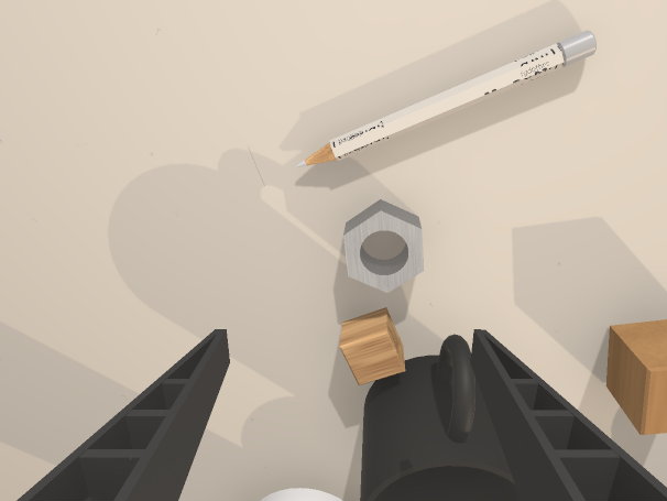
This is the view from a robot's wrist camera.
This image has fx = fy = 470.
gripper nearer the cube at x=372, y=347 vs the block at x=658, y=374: the cube
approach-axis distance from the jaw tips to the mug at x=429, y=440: 0.054 metres
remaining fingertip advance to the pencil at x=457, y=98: 0.106 metres
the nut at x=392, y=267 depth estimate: 0.244 metres
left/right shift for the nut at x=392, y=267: right 0.022 metres
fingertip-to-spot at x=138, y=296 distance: 0.185 metres
